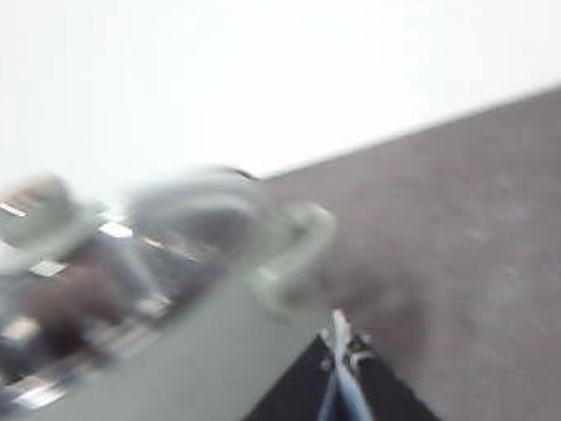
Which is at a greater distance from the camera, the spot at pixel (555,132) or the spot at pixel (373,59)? the spot at pixel (373,59)
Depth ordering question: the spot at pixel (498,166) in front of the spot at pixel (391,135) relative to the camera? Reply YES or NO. YES
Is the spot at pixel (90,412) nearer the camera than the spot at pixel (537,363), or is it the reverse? the spot at pixel (90,412)
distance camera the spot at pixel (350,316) roughly 539mm
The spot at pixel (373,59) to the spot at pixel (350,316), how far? roughly 356mm
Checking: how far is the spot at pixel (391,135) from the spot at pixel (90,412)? roughly 572mm
